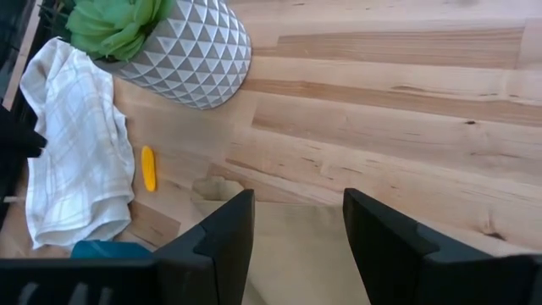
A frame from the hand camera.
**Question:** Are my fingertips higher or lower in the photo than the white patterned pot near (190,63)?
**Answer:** Lower

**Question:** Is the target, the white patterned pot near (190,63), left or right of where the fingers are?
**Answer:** Left

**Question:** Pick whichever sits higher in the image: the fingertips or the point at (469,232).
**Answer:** The fingertips

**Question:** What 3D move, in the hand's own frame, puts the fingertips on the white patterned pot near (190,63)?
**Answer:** Left 9.3 cm, up 4.4 cm, forward 18.2 cm

